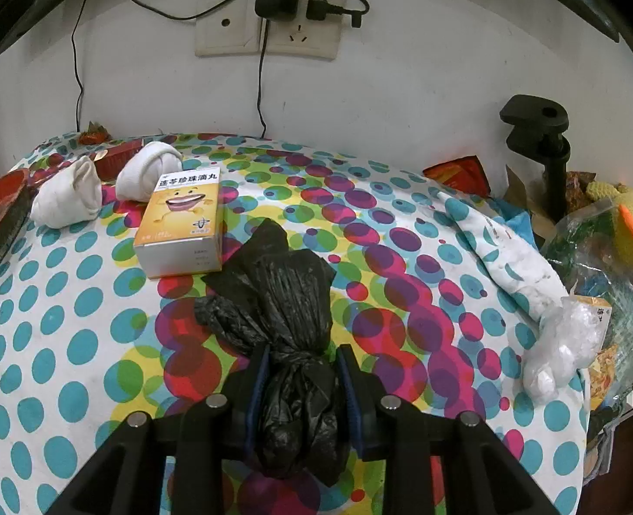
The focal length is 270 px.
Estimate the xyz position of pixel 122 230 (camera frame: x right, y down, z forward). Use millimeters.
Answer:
(-157, -25, 176)

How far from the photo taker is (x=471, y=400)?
0.119 m

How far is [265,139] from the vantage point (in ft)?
1.028

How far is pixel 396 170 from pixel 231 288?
25.1 cm

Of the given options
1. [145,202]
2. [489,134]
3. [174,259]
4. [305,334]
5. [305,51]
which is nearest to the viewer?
[305,334]

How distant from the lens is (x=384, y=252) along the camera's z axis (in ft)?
0.644

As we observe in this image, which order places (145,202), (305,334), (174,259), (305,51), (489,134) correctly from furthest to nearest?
(489,134)
(305,51)
(145,202)
(174,259)
(305,334)

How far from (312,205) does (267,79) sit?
0.594 ft

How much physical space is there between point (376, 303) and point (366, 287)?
0.013m

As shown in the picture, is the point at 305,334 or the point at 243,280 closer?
the point at 305,334

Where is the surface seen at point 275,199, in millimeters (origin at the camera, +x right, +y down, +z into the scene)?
(-35, -50, 225)

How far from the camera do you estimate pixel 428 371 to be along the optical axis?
13.1 centimetres

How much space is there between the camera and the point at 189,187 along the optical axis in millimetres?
172

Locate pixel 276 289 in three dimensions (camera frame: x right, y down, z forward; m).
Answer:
(-0.017, 0.014, 0.116)

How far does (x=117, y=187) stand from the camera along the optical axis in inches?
6.92

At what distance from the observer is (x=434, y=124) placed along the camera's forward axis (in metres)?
0.268

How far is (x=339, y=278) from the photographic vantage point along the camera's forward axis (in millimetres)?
171

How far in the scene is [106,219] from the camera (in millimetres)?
184

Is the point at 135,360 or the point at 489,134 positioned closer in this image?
the point at 135,360

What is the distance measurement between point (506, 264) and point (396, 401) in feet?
0.623

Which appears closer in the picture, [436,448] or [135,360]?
[436,448]

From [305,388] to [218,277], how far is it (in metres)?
0.096

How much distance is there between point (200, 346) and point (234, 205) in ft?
0.411
